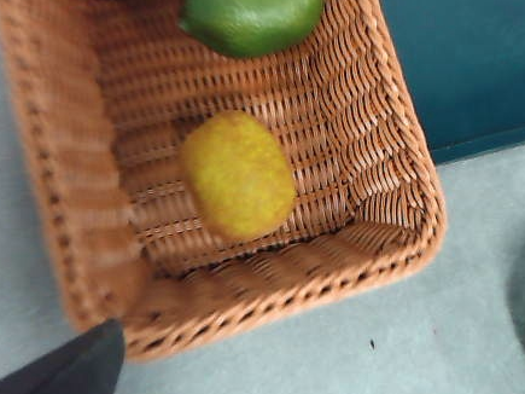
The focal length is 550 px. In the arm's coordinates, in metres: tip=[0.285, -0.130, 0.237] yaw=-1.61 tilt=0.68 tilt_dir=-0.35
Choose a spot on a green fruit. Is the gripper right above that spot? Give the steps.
Green fruit: pixel (256, 1)
Spot straight below the gripper: (247, 350)
Gap right in the image ≈ -0.007 m
Gap up in the image ≈ 0.183 m
Image right, in the arm's axes = (cos(yaw), sin(yaw)) = (cos(-1.61), sin(-1.61)) = (-0.039, -0.999)
Image up, in the arm's axes = (-sin(yaw), cos(yaw)) = (0.999, -0.039)
Move = gap right · image right + gap up · image up = -0.007 · (-0.039, -0.999) + 0.183 · (0.999, -0.039) = (0.183, 0.000) m
Target = tip + move = (0.285, -0.130) + (0.183, 0.000) = (0.468, -0.130) m
Length of the move = √(0.183² + 0.000²) = 0.183 m
Lined up (within 0.02 m)? 0.183 ≥ 0.02, so no
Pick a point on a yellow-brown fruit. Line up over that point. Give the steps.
Yellow-brown fruit: pixel (238, 177)
Spot straight below the gripper: (247, 350)
Gap right in the image ≈ -0.013 m
Gap up in the image ≈ 0.085 m
Image right, in the arm's axes = (cos(yaw), sin(yaw)) = (cos(-1.61), sin(-1.61)) = (-0.039, -0.999)
Image up, in the arm's axes = (-sin(yaw), cos(yaw)) = (0.999, -0.039)
Move = gap right · image right + gap up · image up = -0.013 · (-0.039, -0.999) + 0.085 · (0.999, -0.039) = (0.085, 0.010) m
Target = tip + move = (0.285, -0.130) + (0.085, 0.010) = (0.370, -0.120) m
Length of the move = √(0.085² + 0.010²) = 0.086 m
Lined up before the move (within 0.02 m)? 0.086 ≥ 0.02, so no
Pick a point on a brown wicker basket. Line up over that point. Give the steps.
Brown wicker basket: pixel (68, 187)
Spot straight below the gripper: (247, 350)
Gap right in the image ≈ -0.092 m
Gap up in the image ≈ 0.073 m
Image right, in the arm's axes = (cos(yaw), sin(yaw)) = (cos(-1.61), sin(-1.61)) = (-0.039, -0.999)
Image up, in the arm's axes = (-sin(yaw), cos(yaw)) = (0.999, -0.039)
Move = gap right · image right + gap up · image up = -0.092 · (-0.039, -0.999) + 0.073 · (0.999, -0.039) = (0.077, 0.089) m
Target = tip + move = (0.285, -0.130) + (0.077, 0.089) = (0.362, -0.041) m
Length of the move = √(0.077² + 0.089²) = 0.118 m
Lined up before the move (within 0.02 m)? 0.118 ≥ 0.02, so no
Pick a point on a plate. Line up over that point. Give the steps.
Plate: pixel (513, 30)
Spot straight below the gripper: (247, 350)
Gap right in the image ≈ 0.190 m
Gap up in the image ≈ 0.231 m
Image right, in the arm's axes = (cos(yaw), sin(yaw)) = (cos(-1.61), sin(-1.61)) = (-0.039, -0.999)
Image up, in the arm's axes = (-sin(yaw), cos(yaw)) = (0.999, -0.039)
Move = gap right · image right + gap up · image up = 0.190 · (-0.039, -0.999) + 0.231 · (0.999, -0.039) = (0.223, -0.199) m
Target = tip + move = (0.285, -0.130) + (0.223, -0.199) = (0.508, -0.329) m
Length of the move = √(0.223² + (-0.199)²) = 0.299 m
Lined up before the move (within 0.02 m)? 0.299 ≥ 0.02, so no
